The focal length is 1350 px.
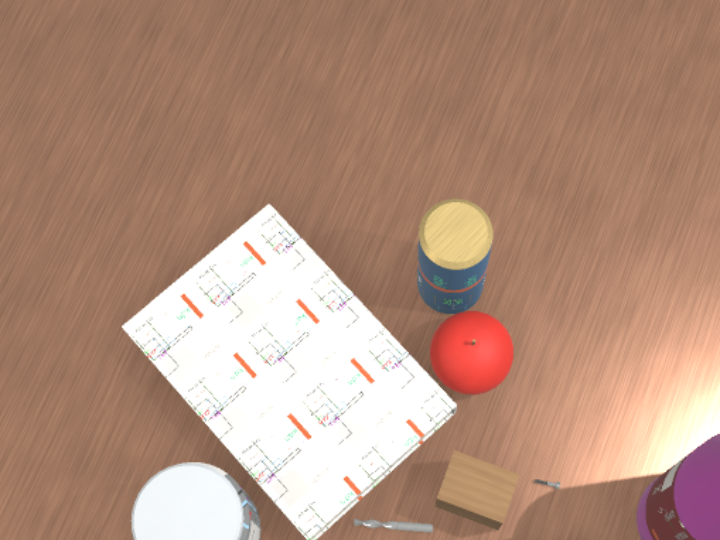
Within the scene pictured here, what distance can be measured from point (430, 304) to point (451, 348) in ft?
0.21

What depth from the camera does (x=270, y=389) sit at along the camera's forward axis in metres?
1.03

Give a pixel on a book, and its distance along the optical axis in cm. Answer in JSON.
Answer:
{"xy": [290, 372], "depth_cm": 103.4}

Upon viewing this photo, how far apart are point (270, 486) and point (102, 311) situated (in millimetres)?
204

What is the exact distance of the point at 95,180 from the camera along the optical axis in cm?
111.9

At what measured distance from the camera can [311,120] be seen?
1.13 metres

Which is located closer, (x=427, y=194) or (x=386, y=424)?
(x=386, y=424)

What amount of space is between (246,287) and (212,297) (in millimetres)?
27

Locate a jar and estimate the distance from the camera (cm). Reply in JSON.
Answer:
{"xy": [195, 525], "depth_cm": 93.4}

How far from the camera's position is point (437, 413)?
1.02 metres

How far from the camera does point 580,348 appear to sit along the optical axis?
1.06 m

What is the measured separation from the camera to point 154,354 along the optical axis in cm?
104.1

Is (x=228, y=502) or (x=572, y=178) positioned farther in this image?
(x=572, y=178)

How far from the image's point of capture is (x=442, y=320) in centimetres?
107.5

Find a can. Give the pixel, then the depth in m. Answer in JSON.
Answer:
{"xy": [453, 255], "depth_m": 0.951}

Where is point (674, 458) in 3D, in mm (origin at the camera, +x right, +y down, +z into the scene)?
(243, 146, 1038)

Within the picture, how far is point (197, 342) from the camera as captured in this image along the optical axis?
3.421ft

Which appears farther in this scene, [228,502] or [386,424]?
[386,424]

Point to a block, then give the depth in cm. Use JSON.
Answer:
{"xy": [477, 489], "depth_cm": 98.5}

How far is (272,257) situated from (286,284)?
0.03 metres

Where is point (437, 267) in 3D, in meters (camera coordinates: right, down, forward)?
(0.055, -0.002, 0.960)
